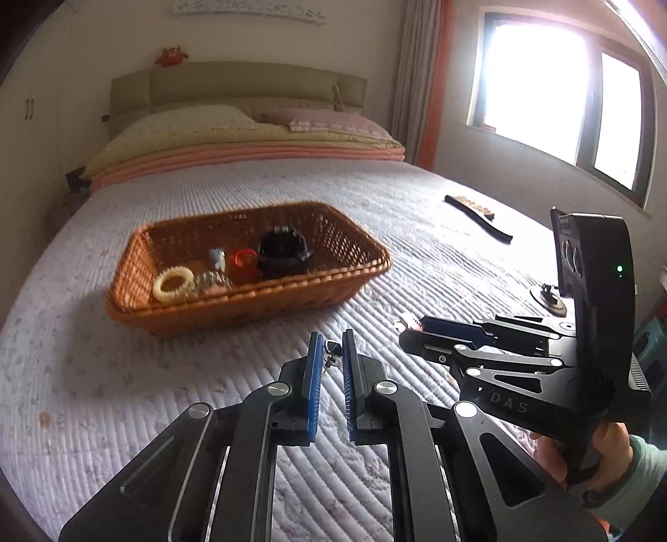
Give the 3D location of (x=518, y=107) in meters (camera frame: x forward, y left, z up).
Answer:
(1.167, -1.317, 1.203)

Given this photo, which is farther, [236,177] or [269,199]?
[236,177]

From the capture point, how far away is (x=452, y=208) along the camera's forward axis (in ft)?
2.367

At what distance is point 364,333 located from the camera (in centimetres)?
25.9

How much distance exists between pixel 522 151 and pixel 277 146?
1577mm

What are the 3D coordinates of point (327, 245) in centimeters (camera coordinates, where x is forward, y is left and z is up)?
(36.2, 1.0, 4.3)

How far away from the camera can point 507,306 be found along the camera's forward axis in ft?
1.054

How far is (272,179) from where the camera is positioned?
73.8 centimetres

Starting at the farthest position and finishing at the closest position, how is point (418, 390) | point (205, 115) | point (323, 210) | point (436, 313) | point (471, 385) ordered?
1. point (205, 115)
2. point (323, 210)
3. point (436, 313)
4. point (418, 390)
5. point (471, 385)

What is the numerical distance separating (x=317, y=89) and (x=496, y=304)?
1853mm

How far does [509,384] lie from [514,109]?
206.9 centimetres

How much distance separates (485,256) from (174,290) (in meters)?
0.531

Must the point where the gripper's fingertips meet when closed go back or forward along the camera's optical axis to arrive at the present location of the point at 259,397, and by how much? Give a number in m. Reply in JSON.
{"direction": "back", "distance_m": 0.058}

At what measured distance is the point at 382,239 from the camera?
45.3 centimetres

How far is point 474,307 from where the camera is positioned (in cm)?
31.4

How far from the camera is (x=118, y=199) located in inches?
21.64

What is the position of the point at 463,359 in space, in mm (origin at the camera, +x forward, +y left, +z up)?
(127, -73, -47)

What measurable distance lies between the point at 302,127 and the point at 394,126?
1359 mm

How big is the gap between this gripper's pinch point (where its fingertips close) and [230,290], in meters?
0.106

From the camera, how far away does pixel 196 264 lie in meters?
0.304

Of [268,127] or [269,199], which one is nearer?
[269,199]

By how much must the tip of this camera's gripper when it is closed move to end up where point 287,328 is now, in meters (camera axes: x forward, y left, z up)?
(0.121, 0.047, -0.018)

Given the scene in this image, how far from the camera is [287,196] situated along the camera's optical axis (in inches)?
23.81

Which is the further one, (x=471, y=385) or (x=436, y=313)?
(x=436, y=313)

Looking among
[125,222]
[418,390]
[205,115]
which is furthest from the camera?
[205,115]

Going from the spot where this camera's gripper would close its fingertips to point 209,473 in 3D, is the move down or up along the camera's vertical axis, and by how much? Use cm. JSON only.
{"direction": "down", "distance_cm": 1.8}

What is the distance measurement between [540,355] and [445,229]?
0.456 m
